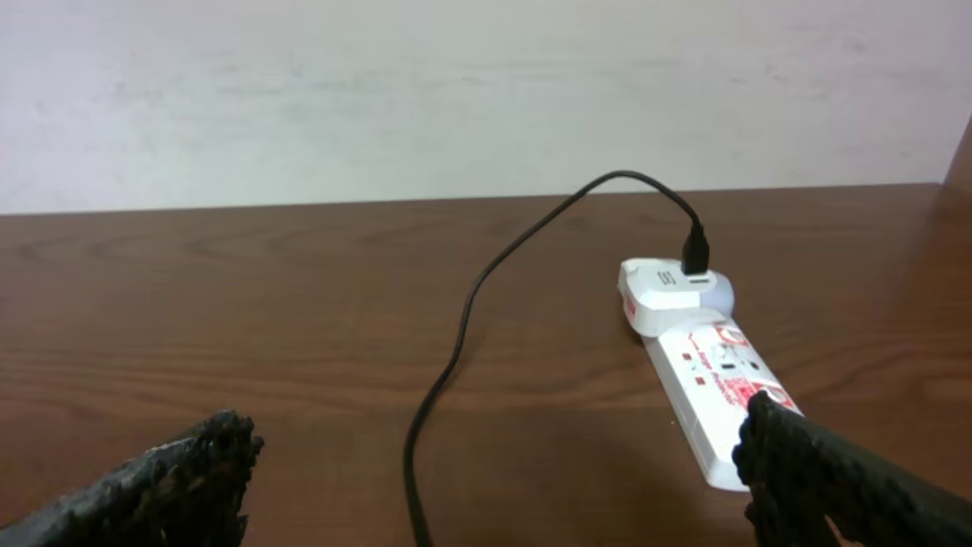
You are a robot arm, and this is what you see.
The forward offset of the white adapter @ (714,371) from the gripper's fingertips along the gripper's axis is 7.1 inches.
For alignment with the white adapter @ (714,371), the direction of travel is right.
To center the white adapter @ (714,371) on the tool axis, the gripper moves 5.6 inches to the right and 4.4 inches down.
